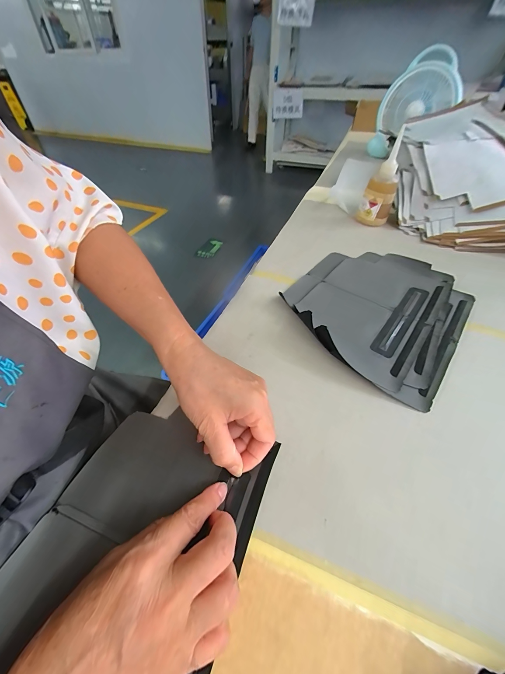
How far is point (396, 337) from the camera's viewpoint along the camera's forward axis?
0.381 metres

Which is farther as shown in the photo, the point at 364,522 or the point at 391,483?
the point at 391,483

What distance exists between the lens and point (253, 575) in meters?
0.203

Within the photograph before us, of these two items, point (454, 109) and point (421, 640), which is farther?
point (454, 109)

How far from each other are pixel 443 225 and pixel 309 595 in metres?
0.662

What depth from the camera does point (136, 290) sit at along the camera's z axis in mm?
265

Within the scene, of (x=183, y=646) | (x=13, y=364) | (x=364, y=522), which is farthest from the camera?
(x=364, y=522)

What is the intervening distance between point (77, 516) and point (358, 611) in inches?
9.03

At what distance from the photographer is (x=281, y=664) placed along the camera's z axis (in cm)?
17.3

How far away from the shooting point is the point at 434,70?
0.777m

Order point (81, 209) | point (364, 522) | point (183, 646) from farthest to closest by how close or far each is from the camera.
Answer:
point (81, 209), point (364, 522), point (183, 646)

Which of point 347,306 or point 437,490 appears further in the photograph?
point 347,306

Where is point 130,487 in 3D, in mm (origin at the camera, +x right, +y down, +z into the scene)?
(-111, 137, 241)

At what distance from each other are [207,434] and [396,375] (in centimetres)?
24.3

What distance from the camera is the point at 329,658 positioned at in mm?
176

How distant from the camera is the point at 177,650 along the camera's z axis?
151 millimetres

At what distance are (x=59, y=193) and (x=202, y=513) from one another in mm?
310

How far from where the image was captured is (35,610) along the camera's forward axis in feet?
0.637

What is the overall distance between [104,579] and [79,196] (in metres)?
0.334

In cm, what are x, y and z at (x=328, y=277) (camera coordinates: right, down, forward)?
(12.8, -9.7, 47.0)

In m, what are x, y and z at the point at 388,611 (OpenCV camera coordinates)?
(0.098, 0.197, 0.193)

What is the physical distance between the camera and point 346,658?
0.580ft

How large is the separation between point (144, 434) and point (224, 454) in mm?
101
